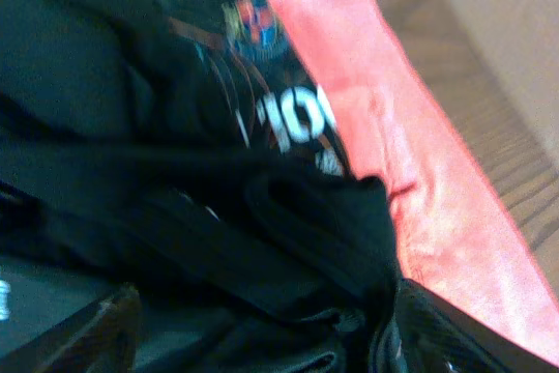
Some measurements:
Suppose the black cloth at [151, 185] gets flicked horizontally so it leaves the picture as soon as possible. Does it go right or left?
left

In a left-right mirrored copy of this photo, which side shows the black cloth at [151, 185], left or right?
right

